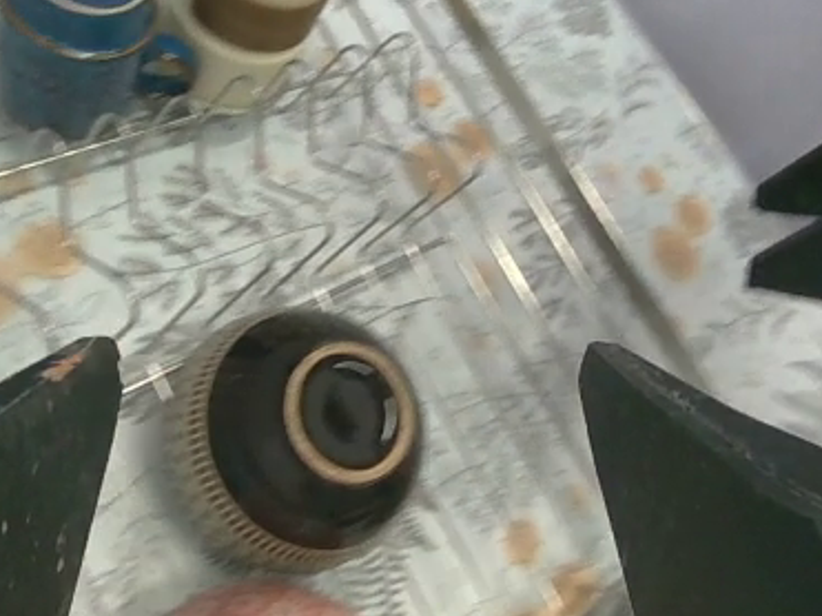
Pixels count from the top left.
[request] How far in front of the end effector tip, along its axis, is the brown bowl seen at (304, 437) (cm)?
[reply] The brown bowl seen at (304, 437) is 7.0 centimeters ahead.
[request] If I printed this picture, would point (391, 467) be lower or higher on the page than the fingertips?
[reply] Point (391, 467) is lower in the picture.
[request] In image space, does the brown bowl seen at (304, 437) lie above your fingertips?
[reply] No.
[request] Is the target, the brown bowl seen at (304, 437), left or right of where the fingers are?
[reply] Should be left.
